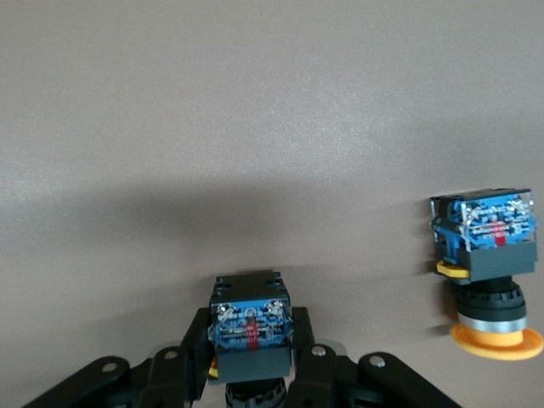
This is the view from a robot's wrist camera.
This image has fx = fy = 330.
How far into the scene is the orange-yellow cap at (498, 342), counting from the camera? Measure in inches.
5.9 in.
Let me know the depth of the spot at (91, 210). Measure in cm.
16.3 cm.
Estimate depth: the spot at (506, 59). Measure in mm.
164 mm.
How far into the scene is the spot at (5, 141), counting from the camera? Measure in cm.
15.8 cm.
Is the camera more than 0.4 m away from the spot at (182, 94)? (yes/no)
No.
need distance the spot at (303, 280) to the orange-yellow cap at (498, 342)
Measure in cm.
9.4 cm.
